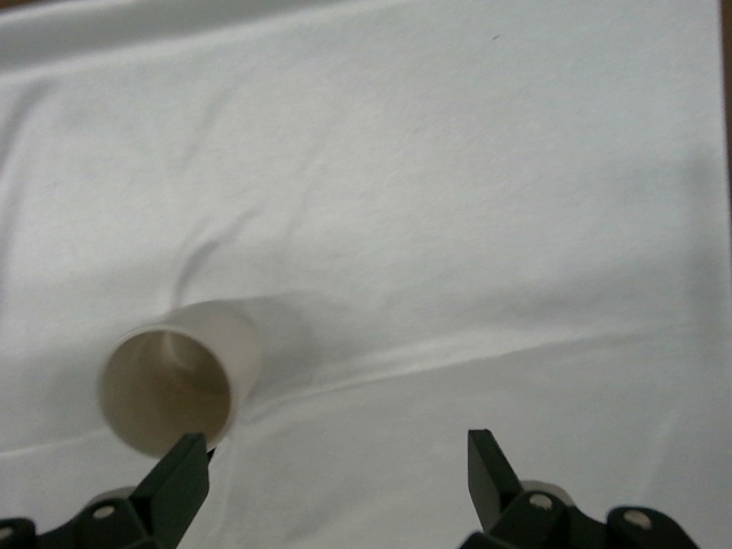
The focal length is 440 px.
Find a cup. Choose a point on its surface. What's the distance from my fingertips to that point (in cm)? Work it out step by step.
Where the fingertips would meet: at (339, 437), depth ≈ 16.4 cm
Cup: at (176, 378), depth ≈ 36.0 cm
Forward = object depth − fingertip depth = 36.0 − 16.4 = 19.6 cm
Right of the fingertips ≈ -14.6 cm
Down from the fingertips ≈ 2.3 cm
Straight-line distance = √(forward² + right² + down²) = √(19.6² + (-14.6)² + 2.3²) = 24.5 cm
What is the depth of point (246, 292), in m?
0.366
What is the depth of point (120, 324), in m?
0.373
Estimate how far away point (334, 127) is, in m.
0.345
